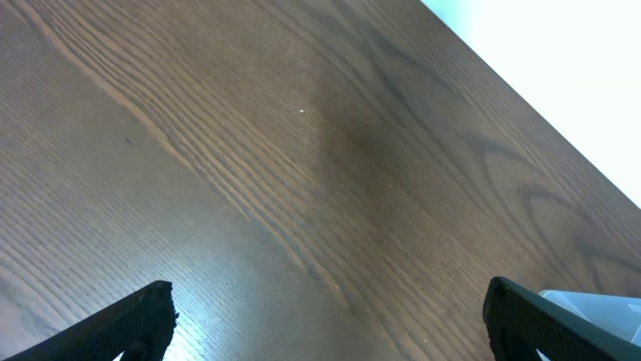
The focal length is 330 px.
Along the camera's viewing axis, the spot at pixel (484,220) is 40.3 cm out.
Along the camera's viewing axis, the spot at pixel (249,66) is 37.3 cm out.
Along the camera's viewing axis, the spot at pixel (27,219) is 30.6 cm out.
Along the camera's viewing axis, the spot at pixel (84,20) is 34.4 cm out.
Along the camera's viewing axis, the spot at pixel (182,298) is 32.2 cm out.
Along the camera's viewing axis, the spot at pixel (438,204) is 39.3 cm out.
